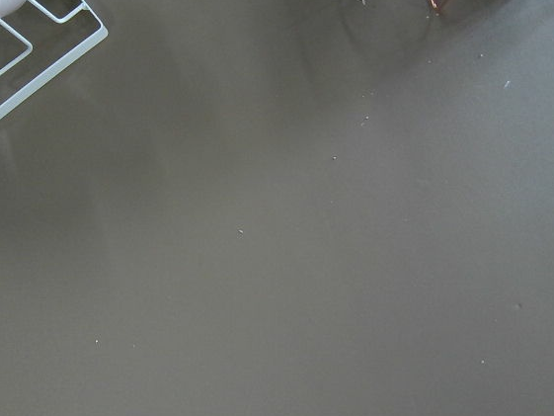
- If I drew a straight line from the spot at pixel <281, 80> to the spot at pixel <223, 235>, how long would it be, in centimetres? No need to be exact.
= 14
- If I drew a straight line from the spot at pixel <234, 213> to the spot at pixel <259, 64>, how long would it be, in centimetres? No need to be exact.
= 13
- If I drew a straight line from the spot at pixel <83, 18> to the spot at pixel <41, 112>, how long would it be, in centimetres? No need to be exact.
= 9
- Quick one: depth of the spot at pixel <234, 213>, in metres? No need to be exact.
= 0.39
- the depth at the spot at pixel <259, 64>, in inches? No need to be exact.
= 16
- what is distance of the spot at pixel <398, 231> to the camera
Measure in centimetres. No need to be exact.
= 40
